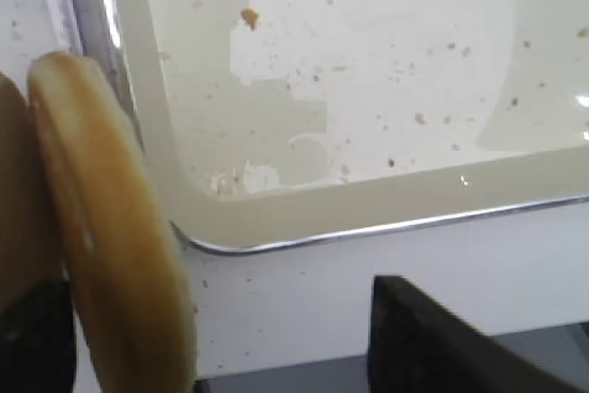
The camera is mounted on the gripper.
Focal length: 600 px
left or right from the fingertips to the tray at 341,230	right
the tray at 341,230 approach-axis distance ahead of gripper	71 millimeters
